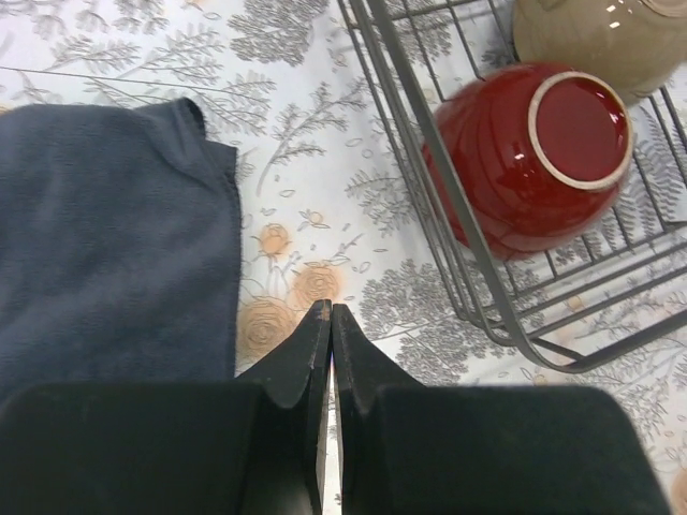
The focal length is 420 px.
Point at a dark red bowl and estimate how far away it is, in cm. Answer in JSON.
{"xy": [538, 134], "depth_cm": 19.8}
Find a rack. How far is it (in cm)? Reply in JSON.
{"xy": [618, 263], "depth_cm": 30.1}
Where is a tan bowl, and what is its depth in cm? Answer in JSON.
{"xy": [626, 42], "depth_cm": 23.2}
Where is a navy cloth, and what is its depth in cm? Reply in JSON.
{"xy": [120, 209], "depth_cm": 23.3}
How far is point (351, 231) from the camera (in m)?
0.269
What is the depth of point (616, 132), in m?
0.205
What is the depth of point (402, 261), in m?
0.273
